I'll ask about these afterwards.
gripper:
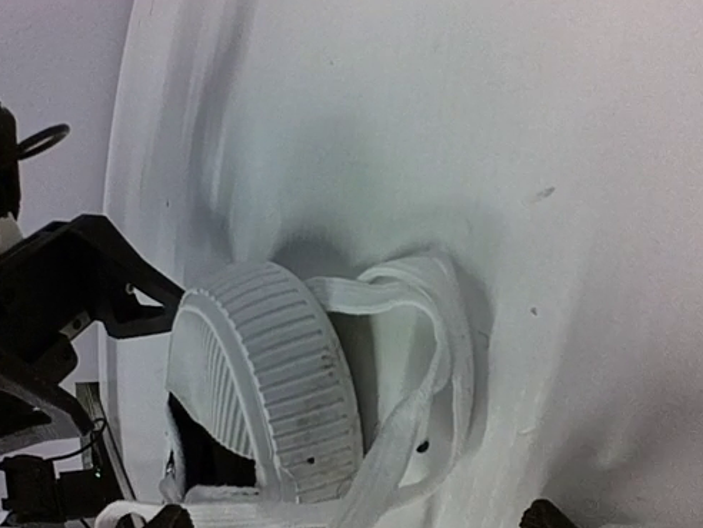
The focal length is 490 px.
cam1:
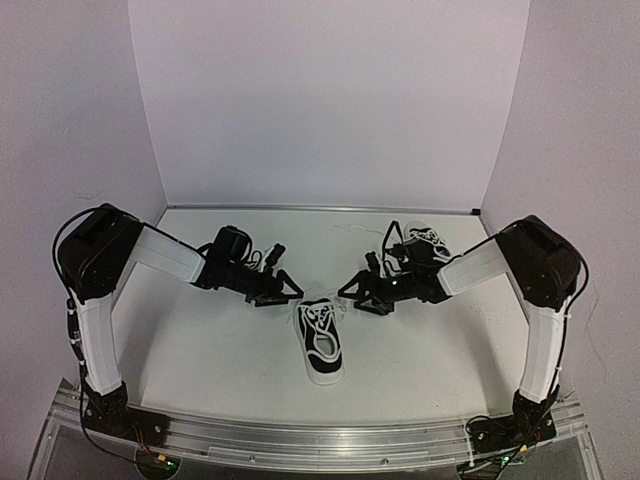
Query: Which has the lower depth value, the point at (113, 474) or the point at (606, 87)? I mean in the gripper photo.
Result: the point at (606, 87)
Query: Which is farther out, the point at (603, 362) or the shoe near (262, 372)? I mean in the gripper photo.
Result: the shoe near (262, 372)
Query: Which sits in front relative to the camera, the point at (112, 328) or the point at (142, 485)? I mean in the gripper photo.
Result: the point at (112, 328)
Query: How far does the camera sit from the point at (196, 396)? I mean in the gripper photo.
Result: 0.143 metres
